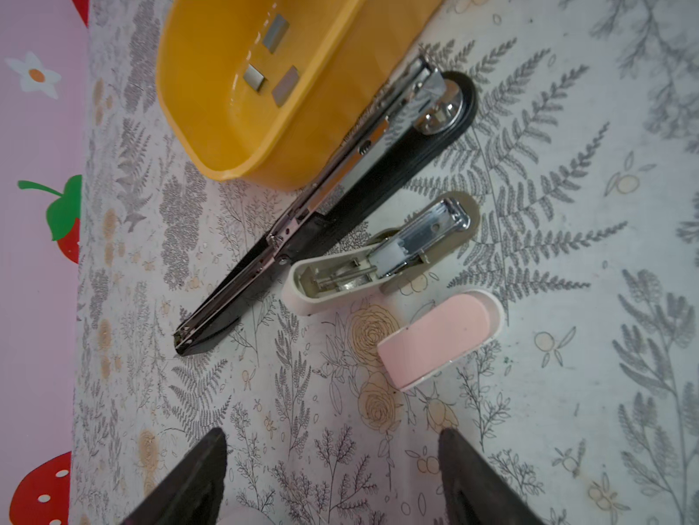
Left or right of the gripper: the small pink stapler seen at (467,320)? Right
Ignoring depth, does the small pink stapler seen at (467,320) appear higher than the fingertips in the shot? Yep
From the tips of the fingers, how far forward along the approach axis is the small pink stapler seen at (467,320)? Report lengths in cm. Approx. 4 centimetres
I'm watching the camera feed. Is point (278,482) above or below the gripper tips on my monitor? Below
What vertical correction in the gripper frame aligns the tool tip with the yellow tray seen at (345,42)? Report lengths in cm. 12 centimetres up
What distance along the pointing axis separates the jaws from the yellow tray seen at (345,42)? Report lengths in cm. Approx. 12 centimetres
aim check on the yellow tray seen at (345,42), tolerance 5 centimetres Nope
